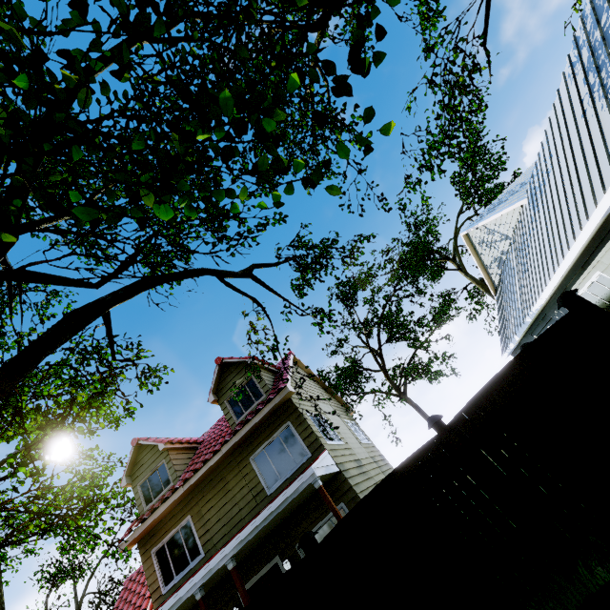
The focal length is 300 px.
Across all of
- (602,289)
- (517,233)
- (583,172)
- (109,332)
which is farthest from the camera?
(517,233)

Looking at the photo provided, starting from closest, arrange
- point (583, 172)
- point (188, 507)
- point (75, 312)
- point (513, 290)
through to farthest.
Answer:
point (75, 312)
point (583, 172)
point (188, 507)
point (513, 290)

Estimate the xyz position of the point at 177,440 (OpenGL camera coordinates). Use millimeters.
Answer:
(-5489, -5859, -13156)

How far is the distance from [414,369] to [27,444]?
17945mm

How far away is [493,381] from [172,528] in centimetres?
1225

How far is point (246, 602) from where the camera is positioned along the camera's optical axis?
765cm

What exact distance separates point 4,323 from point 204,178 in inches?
332

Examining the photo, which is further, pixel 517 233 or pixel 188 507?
pixel 517 233

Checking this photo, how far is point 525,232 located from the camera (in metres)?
13.4

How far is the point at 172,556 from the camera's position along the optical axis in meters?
10.8

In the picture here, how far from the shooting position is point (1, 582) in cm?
302

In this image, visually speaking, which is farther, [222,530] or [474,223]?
[474,223]

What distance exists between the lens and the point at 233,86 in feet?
6.90

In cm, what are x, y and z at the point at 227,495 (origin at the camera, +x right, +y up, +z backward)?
(-275, -672, -1078)

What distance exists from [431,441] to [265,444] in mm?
7597

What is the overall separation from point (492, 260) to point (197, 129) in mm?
21090

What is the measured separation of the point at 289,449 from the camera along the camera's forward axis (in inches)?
416

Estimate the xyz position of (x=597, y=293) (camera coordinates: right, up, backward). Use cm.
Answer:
(965, 39, -1007)

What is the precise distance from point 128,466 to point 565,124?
63.7 feet

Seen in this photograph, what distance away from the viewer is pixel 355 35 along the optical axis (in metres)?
2.19

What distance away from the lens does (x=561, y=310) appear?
12.2m

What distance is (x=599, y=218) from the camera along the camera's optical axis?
24.3 feet
